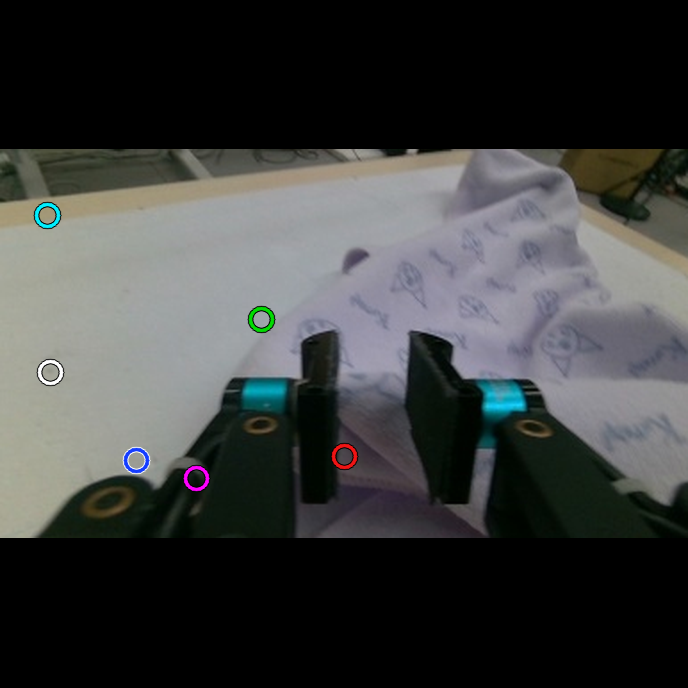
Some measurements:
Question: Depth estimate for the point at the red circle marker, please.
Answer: 0.127 m

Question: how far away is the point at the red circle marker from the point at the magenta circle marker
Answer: 0.072 m

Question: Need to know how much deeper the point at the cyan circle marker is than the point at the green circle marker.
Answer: 0.049 m

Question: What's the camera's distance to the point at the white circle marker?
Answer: 0.175 m

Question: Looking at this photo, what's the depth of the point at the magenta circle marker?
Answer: 0.061 m

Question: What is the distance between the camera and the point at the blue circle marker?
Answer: 0.155 m

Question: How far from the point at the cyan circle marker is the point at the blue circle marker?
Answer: 0.225 m

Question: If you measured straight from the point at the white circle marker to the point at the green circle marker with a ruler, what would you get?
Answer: 0.104 m

